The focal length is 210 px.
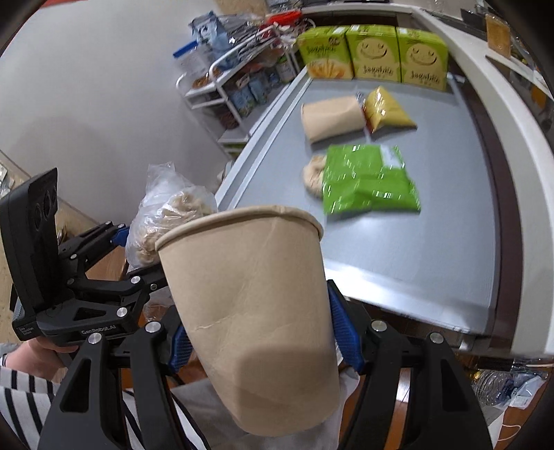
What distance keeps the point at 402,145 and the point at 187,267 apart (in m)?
0.303

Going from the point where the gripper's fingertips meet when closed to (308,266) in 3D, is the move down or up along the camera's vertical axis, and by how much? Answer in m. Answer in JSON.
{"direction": "up", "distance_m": 0.024}

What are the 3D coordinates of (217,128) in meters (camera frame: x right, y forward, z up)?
(-0.205, 0.801, 0.435)

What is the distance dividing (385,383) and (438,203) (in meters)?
0.229

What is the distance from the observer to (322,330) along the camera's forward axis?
77 mm

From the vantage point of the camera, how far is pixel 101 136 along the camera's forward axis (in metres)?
0.448

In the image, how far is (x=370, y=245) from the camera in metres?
0.202

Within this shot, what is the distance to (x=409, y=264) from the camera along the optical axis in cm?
17.7

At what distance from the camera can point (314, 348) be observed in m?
0.071

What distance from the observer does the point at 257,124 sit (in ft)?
2.498

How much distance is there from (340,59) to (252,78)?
0.544 m

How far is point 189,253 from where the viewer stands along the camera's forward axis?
0.072 m

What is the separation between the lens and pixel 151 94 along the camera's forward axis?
51.9 cm

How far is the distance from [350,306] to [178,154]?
0.779 m

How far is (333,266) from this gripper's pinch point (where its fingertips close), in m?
0.104

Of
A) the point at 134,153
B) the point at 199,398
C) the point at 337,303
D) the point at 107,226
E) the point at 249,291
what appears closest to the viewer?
the point at 249,291

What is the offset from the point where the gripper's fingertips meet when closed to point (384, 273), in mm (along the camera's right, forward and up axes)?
(114, 55, -4)

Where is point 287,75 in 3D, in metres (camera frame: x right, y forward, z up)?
(0.101, 0.807, 0.744)

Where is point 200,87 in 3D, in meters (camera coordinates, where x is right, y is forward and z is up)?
(-0.217, 0.560, 0.481)

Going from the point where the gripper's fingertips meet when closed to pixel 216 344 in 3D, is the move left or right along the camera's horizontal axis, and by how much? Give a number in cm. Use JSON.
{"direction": "left", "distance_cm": 1.9}

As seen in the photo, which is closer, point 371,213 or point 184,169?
point 371,213

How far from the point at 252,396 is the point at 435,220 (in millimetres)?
236

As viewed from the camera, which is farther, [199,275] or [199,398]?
[199,398]

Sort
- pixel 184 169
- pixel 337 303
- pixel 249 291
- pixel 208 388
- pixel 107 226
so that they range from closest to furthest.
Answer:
pixel 249 291
pixel 337 303
pixel 107 226
pixel 208 388
pixel 184 169

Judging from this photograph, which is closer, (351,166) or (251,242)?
(251,242)

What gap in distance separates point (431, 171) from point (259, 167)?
0.250m

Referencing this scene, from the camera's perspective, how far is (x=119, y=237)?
17.3 cm
